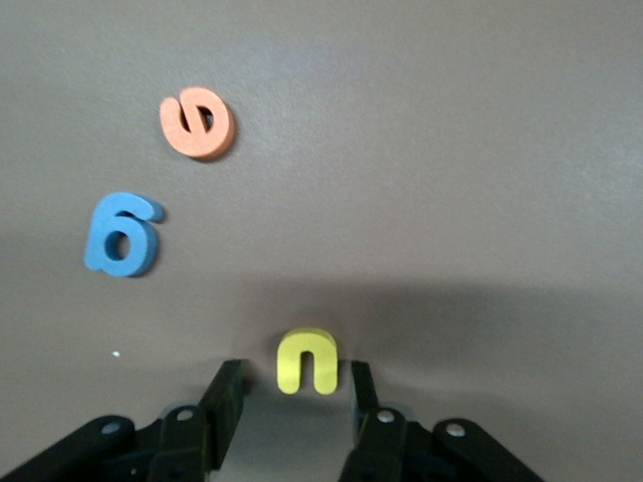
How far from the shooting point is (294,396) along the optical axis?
0.159 m

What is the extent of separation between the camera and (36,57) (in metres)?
0.153

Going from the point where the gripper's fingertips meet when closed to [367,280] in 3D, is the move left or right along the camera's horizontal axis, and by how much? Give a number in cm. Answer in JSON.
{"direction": "right", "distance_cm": 2.8}

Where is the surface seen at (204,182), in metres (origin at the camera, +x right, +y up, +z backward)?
(-0.047, 0.024, -0.154)

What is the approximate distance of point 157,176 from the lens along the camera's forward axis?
15.4 cm

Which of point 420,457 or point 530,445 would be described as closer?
point 420,457

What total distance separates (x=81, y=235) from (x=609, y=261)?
0.211 m

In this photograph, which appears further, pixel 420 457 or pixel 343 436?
pixel 343 436

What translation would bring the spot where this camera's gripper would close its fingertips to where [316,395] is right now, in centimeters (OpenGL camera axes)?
(0.8, -0.3, 0.5)

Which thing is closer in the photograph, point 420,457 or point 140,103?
point 420,457

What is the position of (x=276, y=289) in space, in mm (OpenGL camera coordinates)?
(-19, -19, -156)

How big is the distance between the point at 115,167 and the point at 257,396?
0.359ft

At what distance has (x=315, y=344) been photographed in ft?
0.487

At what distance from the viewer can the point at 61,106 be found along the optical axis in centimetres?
15.4

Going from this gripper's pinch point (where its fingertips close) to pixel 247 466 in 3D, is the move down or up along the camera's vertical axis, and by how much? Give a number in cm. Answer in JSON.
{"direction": "down", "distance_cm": 3.4}

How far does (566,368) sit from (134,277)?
0.584 feet

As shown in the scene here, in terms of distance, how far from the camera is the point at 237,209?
154mm

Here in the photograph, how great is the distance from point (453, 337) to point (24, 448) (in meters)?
0.186

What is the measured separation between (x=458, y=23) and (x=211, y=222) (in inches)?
4.82

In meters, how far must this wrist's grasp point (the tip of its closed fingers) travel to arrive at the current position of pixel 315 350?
0.025

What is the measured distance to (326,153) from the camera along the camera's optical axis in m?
0.152

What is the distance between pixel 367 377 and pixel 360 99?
0.105m

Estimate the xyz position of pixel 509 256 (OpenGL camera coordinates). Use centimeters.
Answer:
(7.3, -0.6, -15.2)

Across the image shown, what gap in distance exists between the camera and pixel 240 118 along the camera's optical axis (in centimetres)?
15.2

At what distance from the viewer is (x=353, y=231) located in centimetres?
15.3
